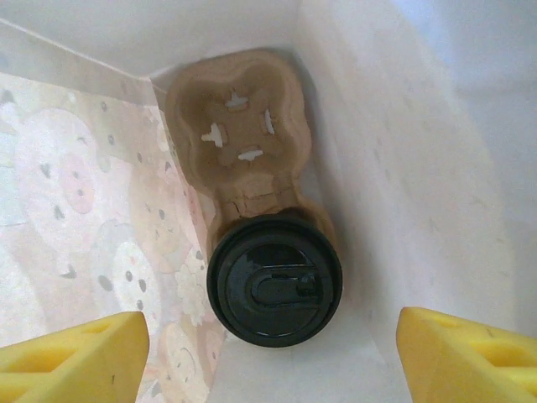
1. How far is the rough brown pulp tray at (x=239, y=110) laterally from where the fingertips are? Give it in cm. Roughly is fine. Just the number. Use signs: + is right.
-3
2. How far must I push the gripper forward so the fingertips line up with the takeout coffee at (x=274, y=290)? Give it in cm. Roughly is fine. Just the number.
9
3. pointing line of jaws within 5 cm of the takeout coffee at (x=274, y=290)
No.
